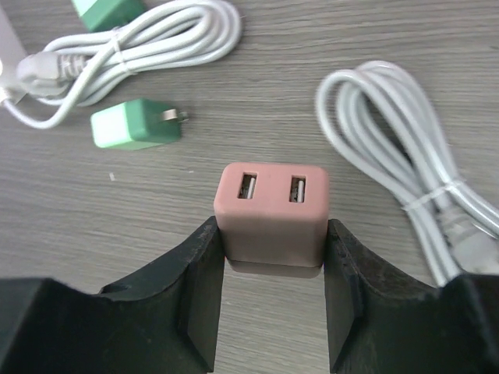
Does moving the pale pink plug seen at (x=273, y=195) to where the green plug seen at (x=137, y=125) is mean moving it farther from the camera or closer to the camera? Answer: Farther
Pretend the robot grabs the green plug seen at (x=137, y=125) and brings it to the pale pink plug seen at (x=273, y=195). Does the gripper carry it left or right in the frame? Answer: Right
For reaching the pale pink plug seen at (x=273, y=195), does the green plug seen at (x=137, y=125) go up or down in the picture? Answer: Down
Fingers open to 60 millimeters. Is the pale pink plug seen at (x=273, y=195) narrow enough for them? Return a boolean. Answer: True
